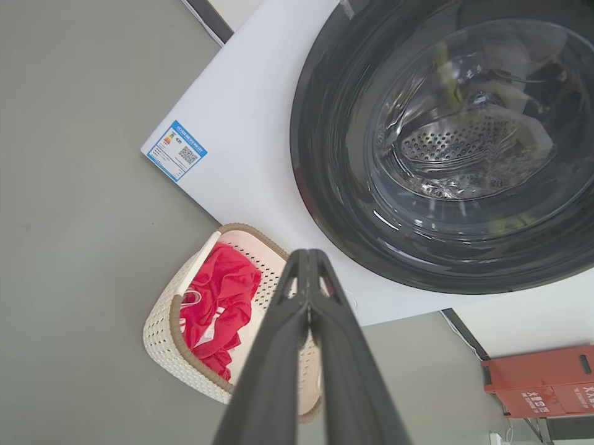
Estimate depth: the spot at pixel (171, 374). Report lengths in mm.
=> 493 mm
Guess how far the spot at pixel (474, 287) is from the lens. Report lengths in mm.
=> 529 mm
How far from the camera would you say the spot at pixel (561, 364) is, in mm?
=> 1588 mm
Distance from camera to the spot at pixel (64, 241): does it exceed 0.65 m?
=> No
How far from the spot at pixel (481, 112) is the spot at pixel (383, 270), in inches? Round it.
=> 12 in
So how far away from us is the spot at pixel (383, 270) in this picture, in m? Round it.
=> 0.56 m
